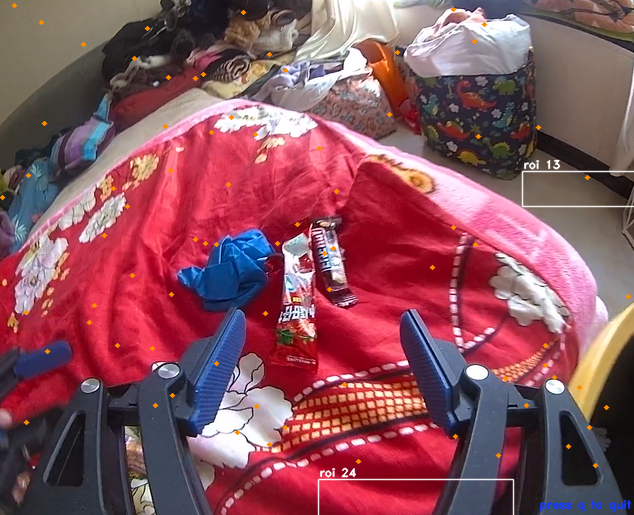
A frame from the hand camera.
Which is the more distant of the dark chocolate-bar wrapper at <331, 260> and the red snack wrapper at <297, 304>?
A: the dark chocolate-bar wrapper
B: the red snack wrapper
A
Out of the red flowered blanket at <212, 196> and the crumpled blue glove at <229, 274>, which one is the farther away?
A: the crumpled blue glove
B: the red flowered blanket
B
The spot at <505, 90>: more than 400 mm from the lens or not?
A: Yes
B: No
A
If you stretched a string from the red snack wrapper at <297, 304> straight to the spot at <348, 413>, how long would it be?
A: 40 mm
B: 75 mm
B
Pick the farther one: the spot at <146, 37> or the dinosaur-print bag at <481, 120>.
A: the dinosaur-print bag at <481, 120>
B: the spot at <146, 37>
B
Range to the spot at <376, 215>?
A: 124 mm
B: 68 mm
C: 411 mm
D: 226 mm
D
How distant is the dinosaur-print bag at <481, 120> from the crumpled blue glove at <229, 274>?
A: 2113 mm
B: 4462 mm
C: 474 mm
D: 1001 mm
D
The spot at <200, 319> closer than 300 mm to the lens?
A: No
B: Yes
B
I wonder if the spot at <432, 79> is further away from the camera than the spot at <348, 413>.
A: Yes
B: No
A
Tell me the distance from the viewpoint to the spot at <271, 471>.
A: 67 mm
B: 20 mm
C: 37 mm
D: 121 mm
D
